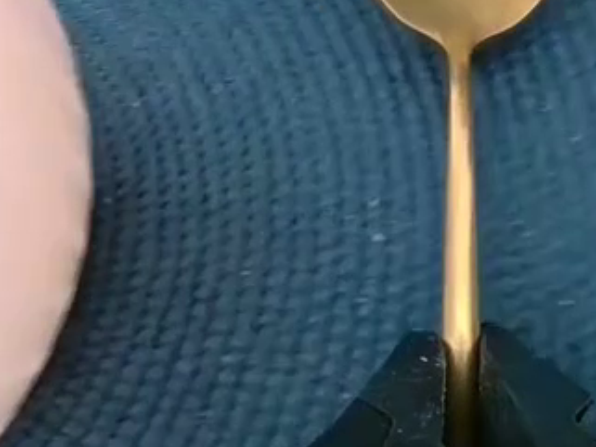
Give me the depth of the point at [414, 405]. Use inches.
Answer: roughly 2.8 in
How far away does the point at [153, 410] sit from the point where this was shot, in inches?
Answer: roughly 5.0 in
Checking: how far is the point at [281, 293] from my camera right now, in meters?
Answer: roughly 0.126 m
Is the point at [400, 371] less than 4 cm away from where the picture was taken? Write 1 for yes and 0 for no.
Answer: 0
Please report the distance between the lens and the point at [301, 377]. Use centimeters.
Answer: roughly 11.9 cm
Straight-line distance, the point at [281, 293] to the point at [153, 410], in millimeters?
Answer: roughly 34 mm
